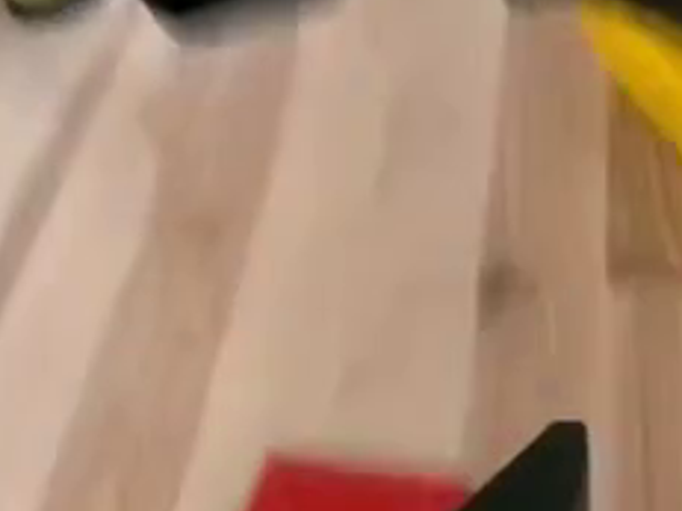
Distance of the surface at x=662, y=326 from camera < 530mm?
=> Yes
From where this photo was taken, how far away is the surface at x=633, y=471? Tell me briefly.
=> 263mm.
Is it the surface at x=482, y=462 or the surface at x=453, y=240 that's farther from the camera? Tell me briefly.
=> The surface at x=453, y=240 lies farther out.
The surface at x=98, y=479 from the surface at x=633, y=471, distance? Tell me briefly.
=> Looks like 167mm.
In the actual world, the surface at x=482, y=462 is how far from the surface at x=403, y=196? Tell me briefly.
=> About 117mm apart.
